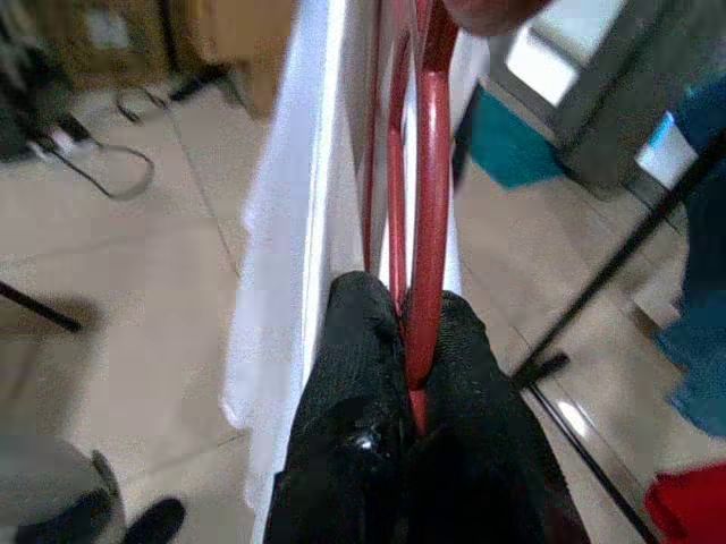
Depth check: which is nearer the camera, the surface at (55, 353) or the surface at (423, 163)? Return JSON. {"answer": "surface at (423, 163)"}
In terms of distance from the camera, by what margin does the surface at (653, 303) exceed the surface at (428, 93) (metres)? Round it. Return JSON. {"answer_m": 1.02}
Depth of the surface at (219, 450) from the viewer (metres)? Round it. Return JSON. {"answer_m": 0.81}
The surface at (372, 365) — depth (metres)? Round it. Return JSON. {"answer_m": 0.06}
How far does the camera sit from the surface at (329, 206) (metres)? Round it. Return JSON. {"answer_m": 0.11}
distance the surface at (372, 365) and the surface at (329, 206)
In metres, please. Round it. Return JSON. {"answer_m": 0.05}
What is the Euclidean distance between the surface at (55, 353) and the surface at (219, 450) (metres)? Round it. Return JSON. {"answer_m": 0.38}
